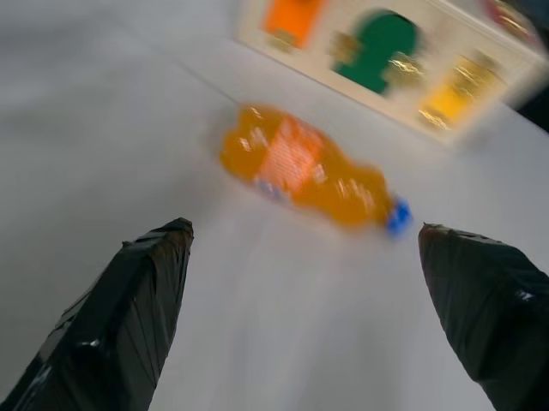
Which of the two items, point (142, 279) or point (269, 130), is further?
point (269, 130)

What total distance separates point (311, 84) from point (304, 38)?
4.5 centimetres

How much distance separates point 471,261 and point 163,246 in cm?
7.0

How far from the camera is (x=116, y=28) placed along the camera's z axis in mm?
274

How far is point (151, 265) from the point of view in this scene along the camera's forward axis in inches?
2.78

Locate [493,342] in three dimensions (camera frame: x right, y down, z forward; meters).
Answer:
(0.045, 0.028, 0.069)

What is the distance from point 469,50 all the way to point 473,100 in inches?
2.00

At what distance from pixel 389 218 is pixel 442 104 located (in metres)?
0.162

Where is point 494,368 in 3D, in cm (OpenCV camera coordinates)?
(4.6, 3.3, 7.0)

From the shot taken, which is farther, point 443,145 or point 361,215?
point 443,145

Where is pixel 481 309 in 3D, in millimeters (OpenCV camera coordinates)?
(45, 22, 72)

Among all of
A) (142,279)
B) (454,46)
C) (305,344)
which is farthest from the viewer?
(454,46)

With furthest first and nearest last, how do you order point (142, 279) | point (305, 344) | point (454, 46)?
point (454, 46) > point (305, 344) > point (142, 279)

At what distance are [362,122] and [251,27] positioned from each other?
143mm

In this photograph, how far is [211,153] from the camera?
0.233m

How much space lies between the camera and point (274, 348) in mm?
179

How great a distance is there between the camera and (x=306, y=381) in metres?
0.176

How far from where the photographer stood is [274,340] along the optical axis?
181 mm

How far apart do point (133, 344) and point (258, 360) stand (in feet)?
0.403

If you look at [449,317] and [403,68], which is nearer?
[449,317]

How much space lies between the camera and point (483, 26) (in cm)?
27.6

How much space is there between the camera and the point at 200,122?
0.812 feet

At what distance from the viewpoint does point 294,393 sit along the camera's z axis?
17.1 centimetres
